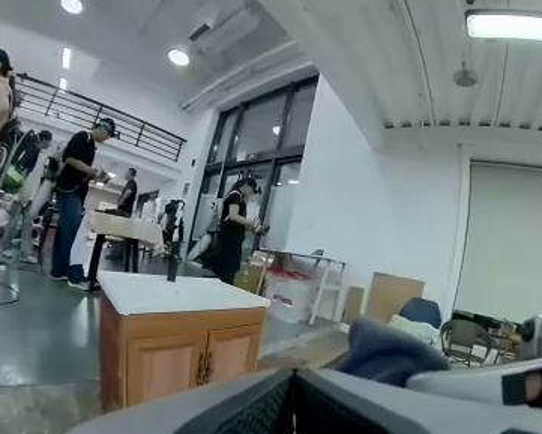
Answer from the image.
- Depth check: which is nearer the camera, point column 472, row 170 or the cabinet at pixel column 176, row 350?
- The cabinet at pixel column 176, row 350 is nearer the lens.
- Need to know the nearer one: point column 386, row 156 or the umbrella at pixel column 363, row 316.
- I can't see the umbrella here.
